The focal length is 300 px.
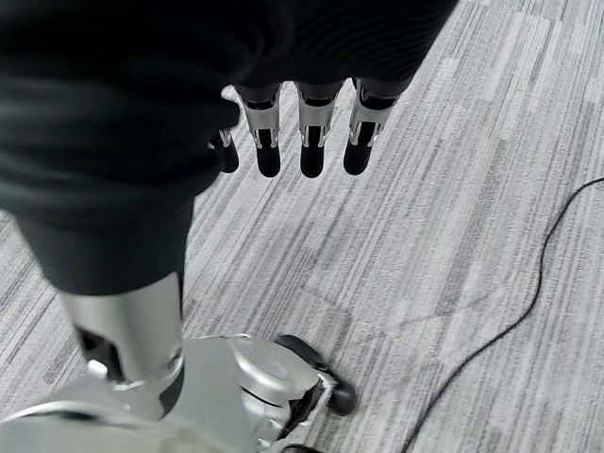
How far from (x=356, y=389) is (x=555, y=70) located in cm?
91.5

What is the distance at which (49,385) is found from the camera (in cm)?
66.6

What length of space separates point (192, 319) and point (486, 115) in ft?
2.79

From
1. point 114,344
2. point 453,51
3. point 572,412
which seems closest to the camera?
point 114,344

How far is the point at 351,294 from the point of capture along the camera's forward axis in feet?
2.06

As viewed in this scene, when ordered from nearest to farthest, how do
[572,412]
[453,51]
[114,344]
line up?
1. [114,344]
2. [572,412]
3. [453,51]

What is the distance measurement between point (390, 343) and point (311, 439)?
0.23 meters

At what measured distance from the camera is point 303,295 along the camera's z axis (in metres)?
0.64

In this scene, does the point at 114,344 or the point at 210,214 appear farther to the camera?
the point at 210,214

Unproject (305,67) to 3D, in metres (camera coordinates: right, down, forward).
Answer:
(0.005, -0.043, 0.076)

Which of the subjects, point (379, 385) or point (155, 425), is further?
point (379, 385)

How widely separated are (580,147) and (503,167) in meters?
0.18

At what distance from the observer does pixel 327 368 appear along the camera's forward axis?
57.8 centimetres

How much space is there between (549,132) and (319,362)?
74.6 cm

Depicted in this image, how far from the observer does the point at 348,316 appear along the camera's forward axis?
2.021 ft

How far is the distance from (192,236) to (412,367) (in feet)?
1.83

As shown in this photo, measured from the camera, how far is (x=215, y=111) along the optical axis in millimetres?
64

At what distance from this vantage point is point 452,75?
0.78 meters

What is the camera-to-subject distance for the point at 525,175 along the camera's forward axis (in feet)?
2.20

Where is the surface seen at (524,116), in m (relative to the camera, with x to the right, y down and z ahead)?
(0.570, -0.292, 0.717)

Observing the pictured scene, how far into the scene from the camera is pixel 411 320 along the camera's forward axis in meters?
0.60

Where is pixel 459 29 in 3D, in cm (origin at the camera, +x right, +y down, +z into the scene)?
(47.7, -57.8, 82.8)
